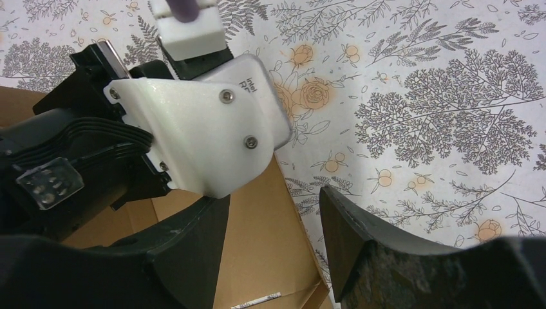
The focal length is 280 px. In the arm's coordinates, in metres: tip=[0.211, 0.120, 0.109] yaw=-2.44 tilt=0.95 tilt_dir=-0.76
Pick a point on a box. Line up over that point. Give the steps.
Box: at (268, 265)
Where the gripper would land: (293, 185)
Gap right in the picture ~ -0.024 m
Gap up in the picture ~ -0.073 m
Picture right, in the arm's axes = (cos(yaw), sin(yaw)) = (cos(-2.44), sin(-2.44)) = (-0.764, -0.645)
Picture up, in the arm's axes = (-sin(yaw), cos(yaw)) = (0.645, -0.764)
Move = gap right * picture right + gap up * picture up = -0.024 * (-0.764, -0.645) + (-0.073) * (0.645, -0.764) = (-0.029, 0.071) m
Goal = tip + move = (0.211, 0.120) + (-0.029, 0.071) = (0.182, 0.191) m
Length of the move = sqrt((-0.029)**2 + 0.071**2) = 0.077 m
Lined up to begin with (within 0.02 m)? 0.077 >= 0.02, so no
